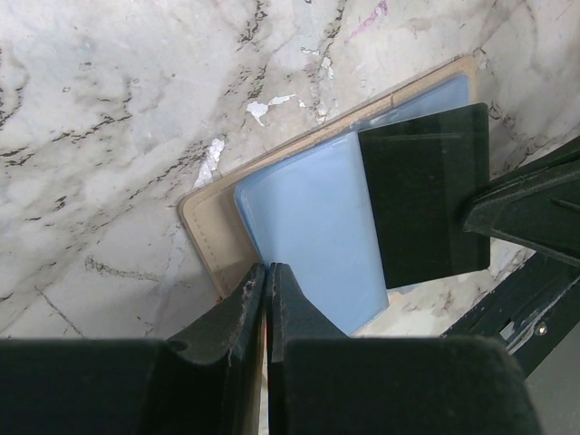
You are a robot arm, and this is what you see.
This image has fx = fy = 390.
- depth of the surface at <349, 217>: 16.9cm
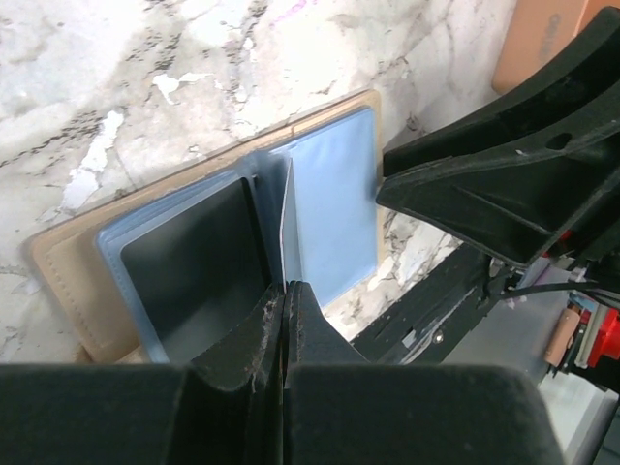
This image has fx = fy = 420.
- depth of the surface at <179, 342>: 16.3cm
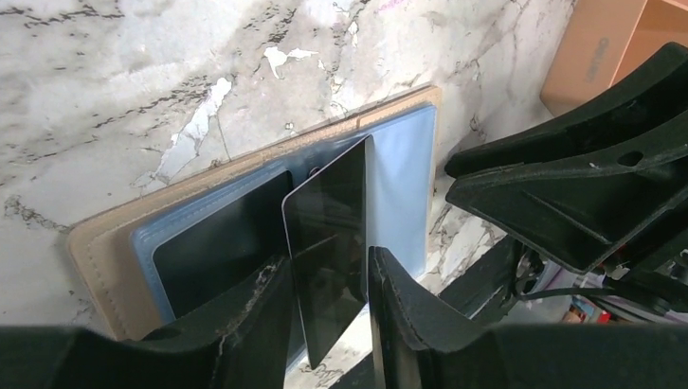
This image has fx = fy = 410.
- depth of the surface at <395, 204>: 19.2cm
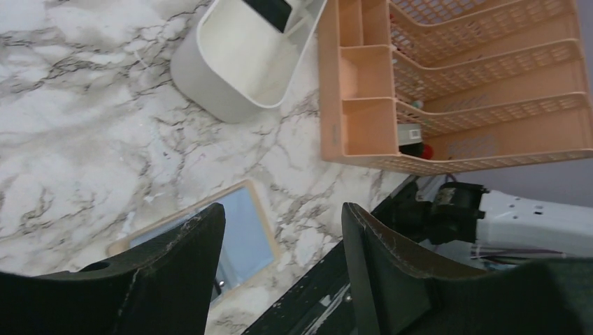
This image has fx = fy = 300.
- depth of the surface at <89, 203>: 25.2cm
